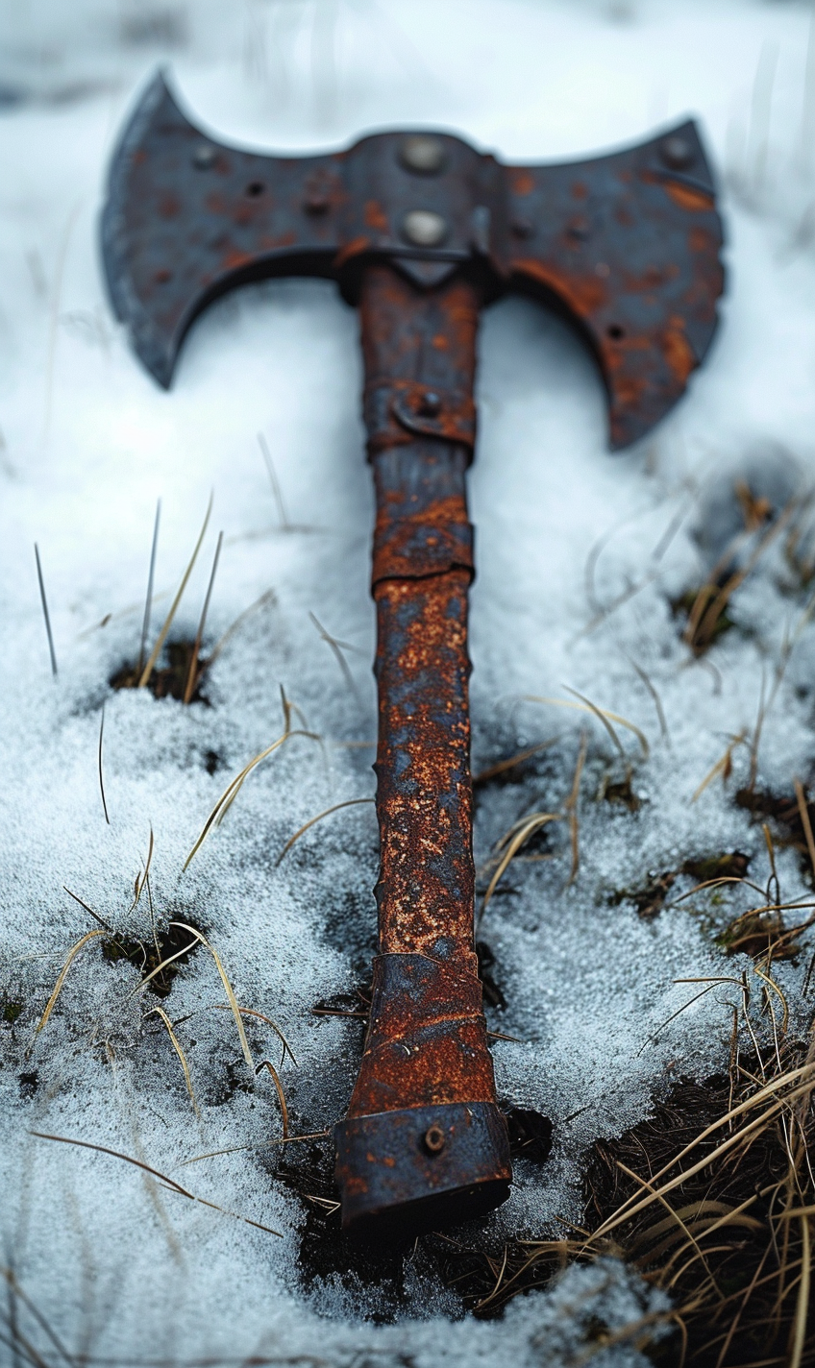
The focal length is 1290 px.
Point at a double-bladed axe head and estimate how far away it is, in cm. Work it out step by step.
Pixel: (431, 234)
Edge pixels: (109, 207), (721, 267)
Apparent size = sqrt((721 - 109)^2 + (267 - 207)^2) = 615 px
Real size ≈ 25.2 cm
Distance from the camera = focal length * real size / apparent size = 1290 * 25.2 / 615 = 52.9 cm
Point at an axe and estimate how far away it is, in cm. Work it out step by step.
Pixel: (421, 453)
Edge pixels: (421, 133), (438, 1225)
Apparent size = sqrt((438 - 421)^2 + (1225 - 133)^2) = 1092 px
Real size ≈ 42.8 cm
Distance from the camera = focal length * real size / apparent size = 1290 * 42.8 / 1092 = 50.6 cm
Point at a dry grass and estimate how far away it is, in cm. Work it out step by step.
Pixel: (245, 776)
Edge pixels: (184, 867), (293, 705)
Apparent size = sqrt((293 - 184)^2 + (867 - 705)^2) = 195 px
Real size ≈ 6.6 cm
Distance from the camera = focal length * real size / apparent size = 1290 * 6.6 / 195 = 43.7 cm
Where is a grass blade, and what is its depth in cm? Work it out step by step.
Pixel: (174, 603)
Edge pixels: (141, 687), (210, 494)
Apparent size = sqrt((210 - 141)^2 + (687 - 494)^2) = 205 px
Real size ≈ 7.4 cm
Distance from the camera = focal length * real size / apparent size = 1290 * 7.4 / 205 = 46.6 cm
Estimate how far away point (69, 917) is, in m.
0.410
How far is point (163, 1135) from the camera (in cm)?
37.5
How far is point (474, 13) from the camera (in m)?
0.708
